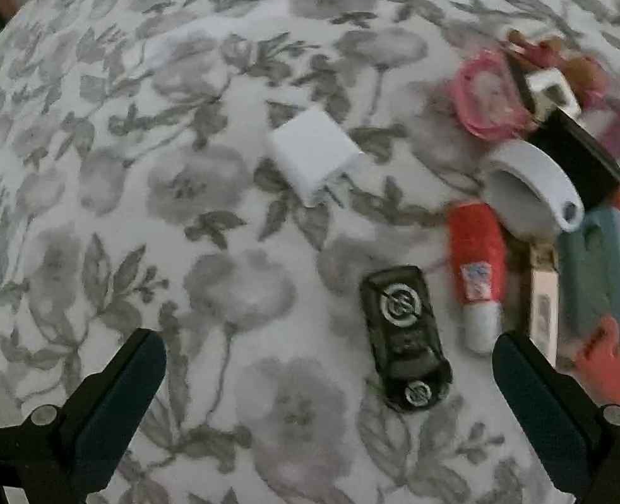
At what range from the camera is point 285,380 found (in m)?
0.191

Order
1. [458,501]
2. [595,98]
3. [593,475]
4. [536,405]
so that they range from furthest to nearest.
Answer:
1. [595,98]
2. [458,501]
3. [536,405]
4. [593,475]

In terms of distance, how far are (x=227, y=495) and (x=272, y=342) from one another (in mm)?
88

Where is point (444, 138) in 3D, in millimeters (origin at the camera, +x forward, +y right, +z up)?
(226, 85, 71)

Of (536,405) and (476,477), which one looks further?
(476,477)

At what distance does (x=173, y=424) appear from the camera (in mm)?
188

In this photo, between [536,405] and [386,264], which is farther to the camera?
[386,264]

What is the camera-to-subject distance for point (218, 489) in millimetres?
173

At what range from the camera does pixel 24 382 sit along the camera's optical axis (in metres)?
0.203

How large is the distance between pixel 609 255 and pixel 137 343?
0.214 metres

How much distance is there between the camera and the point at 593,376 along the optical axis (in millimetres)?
151

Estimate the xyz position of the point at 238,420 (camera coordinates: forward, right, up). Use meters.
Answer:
(0.186, -0.037, -0.088)

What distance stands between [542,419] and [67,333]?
253 millimetres

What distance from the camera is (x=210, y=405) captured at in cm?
18.9

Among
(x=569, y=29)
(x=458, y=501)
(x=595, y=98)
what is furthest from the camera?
(x=569, y=29)

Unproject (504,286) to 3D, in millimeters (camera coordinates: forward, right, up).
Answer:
(192, 105, -20)

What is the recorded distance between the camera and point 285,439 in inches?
7.09

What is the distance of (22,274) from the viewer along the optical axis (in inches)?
9.11

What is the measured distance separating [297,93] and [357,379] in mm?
187

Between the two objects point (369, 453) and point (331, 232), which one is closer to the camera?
point (369, 453)

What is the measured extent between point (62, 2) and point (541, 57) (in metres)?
0.576

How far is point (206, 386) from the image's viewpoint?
19.3 cm

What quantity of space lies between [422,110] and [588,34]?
20.6 centimetres
